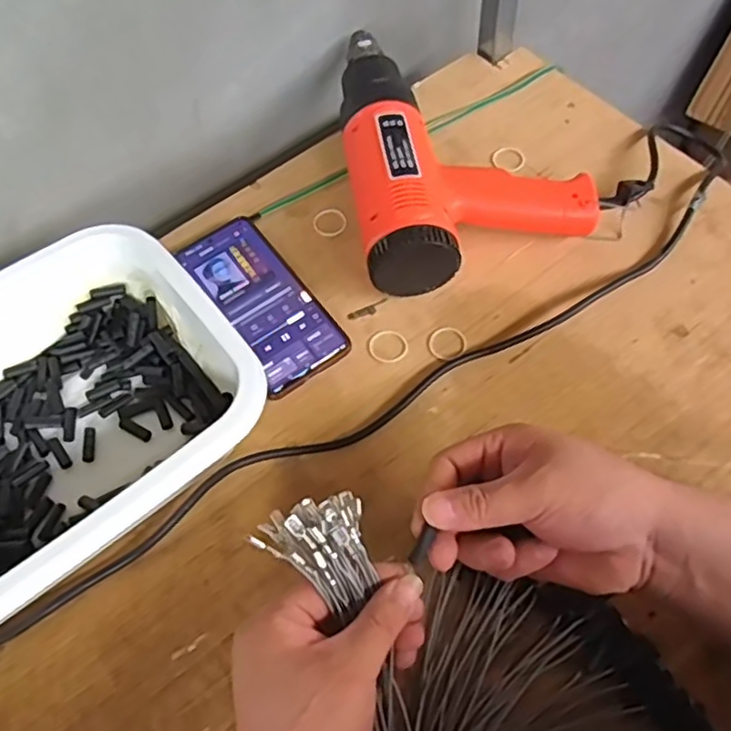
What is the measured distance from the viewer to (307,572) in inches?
13.94

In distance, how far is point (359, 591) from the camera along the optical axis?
0.360m

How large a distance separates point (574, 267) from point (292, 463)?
275 mm

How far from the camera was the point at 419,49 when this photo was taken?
0.731 m

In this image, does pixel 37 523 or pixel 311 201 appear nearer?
pixel 37 523

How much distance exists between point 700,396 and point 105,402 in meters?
0.428

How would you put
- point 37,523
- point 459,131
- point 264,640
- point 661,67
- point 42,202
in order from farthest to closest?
1. point 661,67
2. point 459,131
3. point 42,202
4. point 37,523
5. point 264,640

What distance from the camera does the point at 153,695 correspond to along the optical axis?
411 millimetres

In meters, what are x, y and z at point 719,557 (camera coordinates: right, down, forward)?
(0.178, 0.096, 0.337)

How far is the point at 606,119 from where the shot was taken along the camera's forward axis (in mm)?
624

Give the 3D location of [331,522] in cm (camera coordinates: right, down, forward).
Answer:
(-1.8, 8.3, 35.5)

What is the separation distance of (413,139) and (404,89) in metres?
0.071

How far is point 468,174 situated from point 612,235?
0.430 feet

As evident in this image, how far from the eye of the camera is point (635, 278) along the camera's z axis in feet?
1.739

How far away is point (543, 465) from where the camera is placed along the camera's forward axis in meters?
0.358

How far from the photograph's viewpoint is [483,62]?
2.209 ft

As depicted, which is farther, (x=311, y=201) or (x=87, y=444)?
(x=311, y=201)

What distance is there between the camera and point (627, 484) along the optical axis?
349mm

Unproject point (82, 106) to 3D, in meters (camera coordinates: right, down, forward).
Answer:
(-0.223, -0.204, 0.528)

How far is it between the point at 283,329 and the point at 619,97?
76.4 centimetres

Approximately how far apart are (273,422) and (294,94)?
0.362 m

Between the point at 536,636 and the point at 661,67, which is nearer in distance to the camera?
the point at 536,636

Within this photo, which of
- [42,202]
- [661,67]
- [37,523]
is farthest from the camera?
[661,67]
